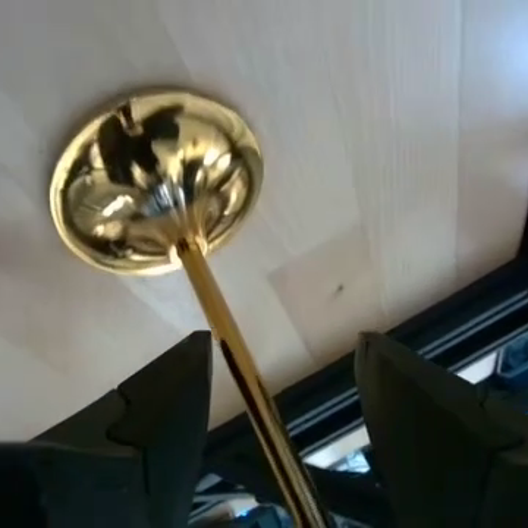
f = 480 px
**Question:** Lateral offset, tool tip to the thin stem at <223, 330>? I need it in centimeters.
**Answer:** Left: 1.4 centimeters.

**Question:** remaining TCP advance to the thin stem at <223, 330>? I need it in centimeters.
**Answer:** 2.0 centimeters.

